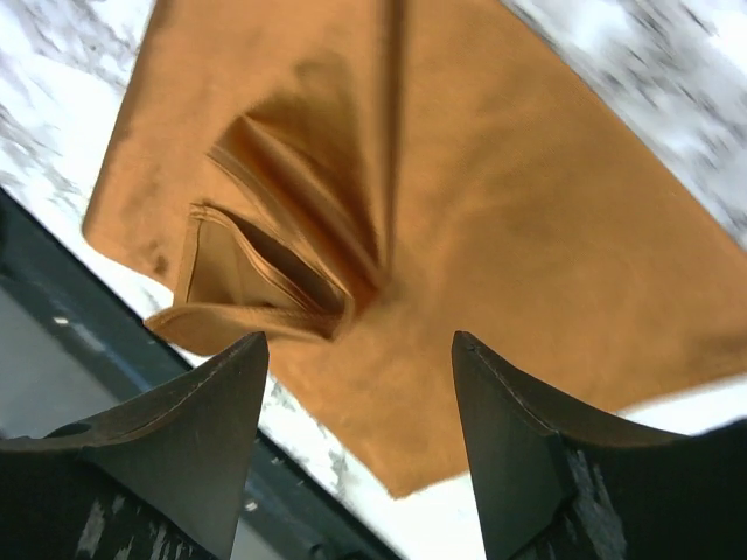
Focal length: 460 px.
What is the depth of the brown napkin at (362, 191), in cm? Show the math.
True size ≈ 28.8 cm
Edges: (145, 42), (658, 394)
Size in the image = sqrt((658 - 145)^2 + (394 - 42)^2) = 622 px
Distance from the camera = focal length * true size / size in the image = 460 * 28.8 / 622 = 21.3 cm
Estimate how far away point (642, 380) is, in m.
0.187
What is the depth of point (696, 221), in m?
0.152
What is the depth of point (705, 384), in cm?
17.5
